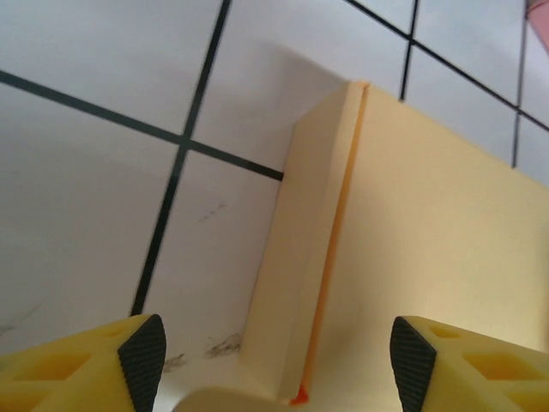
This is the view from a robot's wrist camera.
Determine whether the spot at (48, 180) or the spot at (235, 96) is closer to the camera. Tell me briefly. The spot at (48, 180) sits closer.
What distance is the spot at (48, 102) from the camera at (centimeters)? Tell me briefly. Close to 11.0cm.
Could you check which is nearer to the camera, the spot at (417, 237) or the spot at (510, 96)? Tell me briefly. Closer: the spot at (417, 237)
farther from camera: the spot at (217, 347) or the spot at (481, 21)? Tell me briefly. It's the spot at (481, 21).
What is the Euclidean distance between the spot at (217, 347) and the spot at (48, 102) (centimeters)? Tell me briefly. That's roughly 10.2cm.
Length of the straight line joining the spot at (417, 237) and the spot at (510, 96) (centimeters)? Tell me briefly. That's roughly 16.9cm.
